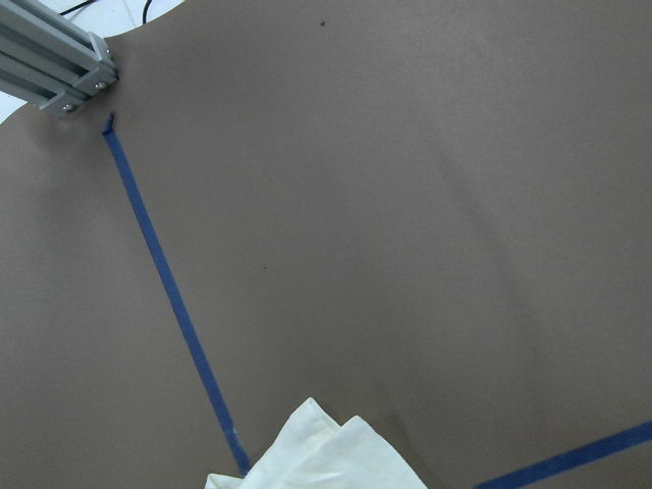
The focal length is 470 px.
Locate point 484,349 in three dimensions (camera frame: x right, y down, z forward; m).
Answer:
(0.097, 0.066, 0.292)

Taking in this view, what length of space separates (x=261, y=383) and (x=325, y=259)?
98 mm

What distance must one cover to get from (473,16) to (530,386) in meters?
0.24

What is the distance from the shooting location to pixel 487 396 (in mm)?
290

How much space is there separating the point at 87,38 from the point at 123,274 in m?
0.18

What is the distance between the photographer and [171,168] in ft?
1.17

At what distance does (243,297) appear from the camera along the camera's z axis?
0.34 meters

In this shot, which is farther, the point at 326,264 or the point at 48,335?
the point at 48,335

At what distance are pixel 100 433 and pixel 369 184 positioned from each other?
0.908ft

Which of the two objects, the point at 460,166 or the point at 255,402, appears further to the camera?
the point at 255,402

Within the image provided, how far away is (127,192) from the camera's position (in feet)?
1.20

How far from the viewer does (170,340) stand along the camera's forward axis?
1.144 feet

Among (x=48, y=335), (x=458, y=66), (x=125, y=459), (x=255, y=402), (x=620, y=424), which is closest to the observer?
(x=620, y=424)

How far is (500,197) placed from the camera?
29.5 cm

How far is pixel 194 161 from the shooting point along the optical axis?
0.35 meters

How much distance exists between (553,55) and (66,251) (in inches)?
14.98

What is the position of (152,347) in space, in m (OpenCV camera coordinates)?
(-0.131, 0.078, 0.352)

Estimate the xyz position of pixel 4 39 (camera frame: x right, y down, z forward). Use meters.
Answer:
(-0.199, -0.126, 0.289)

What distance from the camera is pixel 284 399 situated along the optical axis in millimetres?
324

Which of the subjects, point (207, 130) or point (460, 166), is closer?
point (460, 166)

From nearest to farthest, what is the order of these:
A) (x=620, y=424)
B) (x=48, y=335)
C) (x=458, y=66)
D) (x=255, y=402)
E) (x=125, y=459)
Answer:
(x=620, y=424)
(x=458, y=66)
(x=255, y=402)
(x=125, y=459)
(x=48, y=335)

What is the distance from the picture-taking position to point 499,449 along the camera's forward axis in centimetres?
28.6

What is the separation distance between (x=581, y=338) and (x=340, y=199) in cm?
17.1
